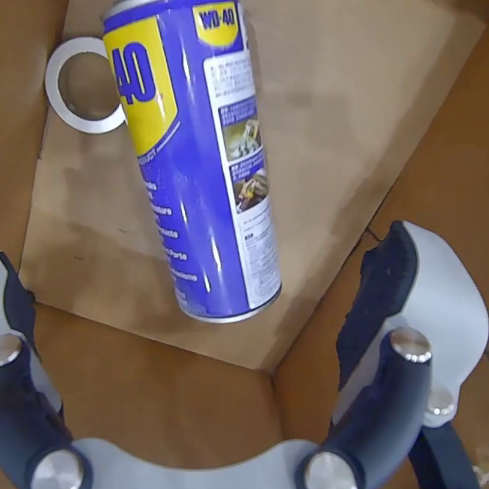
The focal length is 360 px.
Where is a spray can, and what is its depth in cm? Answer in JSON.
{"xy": [176, 40], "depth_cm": 13.9}
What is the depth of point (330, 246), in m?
0.249
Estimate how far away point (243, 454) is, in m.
0.232
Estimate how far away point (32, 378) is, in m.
0.081
